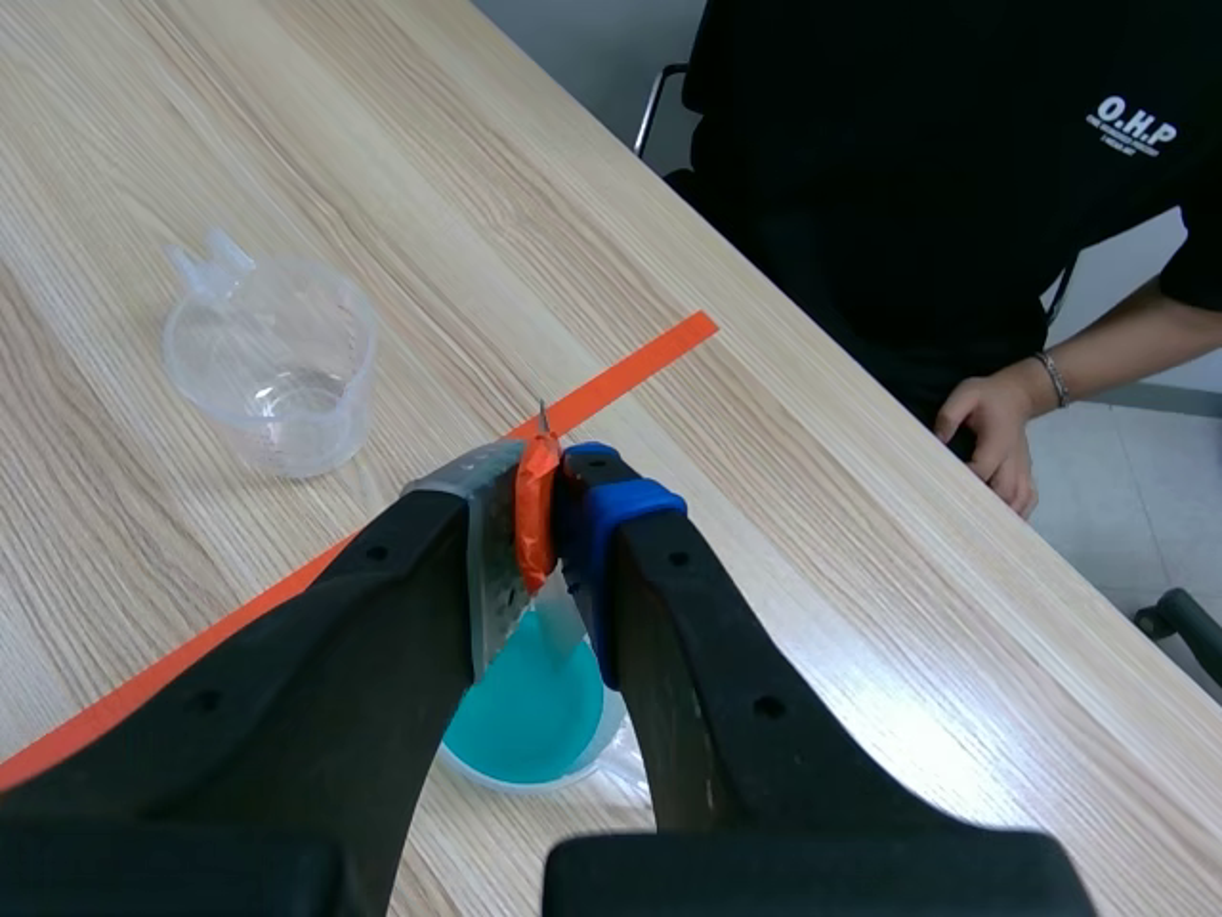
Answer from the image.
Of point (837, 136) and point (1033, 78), point (837, 136) is lower.
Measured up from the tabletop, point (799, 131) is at 36 millimetres.
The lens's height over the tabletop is 401 millimetres.
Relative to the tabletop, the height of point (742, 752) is 338 millimetres.
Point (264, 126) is 0 millimetres above the tabletop.
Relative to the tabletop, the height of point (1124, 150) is 121 millimetres.
